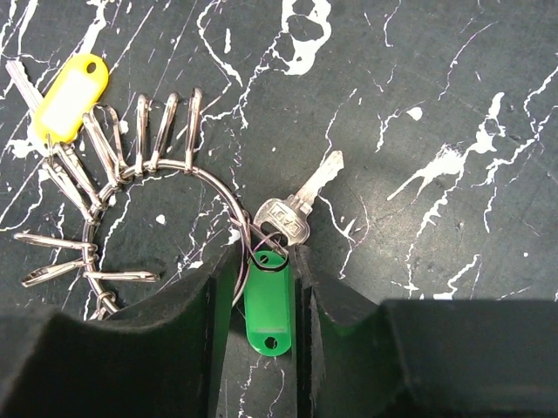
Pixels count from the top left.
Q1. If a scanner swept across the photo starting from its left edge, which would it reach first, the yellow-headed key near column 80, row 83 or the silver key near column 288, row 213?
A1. the yellow-headed key

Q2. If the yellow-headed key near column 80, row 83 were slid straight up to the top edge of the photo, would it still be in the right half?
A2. no

